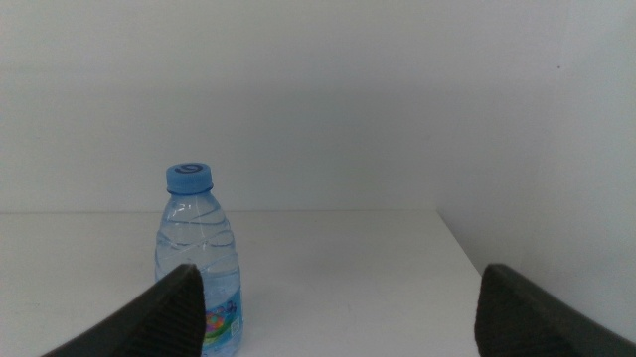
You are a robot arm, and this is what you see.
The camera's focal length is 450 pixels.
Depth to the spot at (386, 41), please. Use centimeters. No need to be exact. ~57 cm.
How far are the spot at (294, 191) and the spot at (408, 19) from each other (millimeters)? ~272 mm.
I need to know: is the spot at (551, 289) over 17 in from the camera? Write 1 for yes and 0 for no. 1
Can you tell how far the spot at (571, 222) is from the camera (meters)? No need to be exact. ~0.56 m.
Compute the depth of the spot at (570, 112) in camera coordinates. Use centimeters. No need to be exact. ~56 cm.
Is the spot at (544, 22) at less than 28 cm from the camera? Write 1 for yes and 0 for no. 0
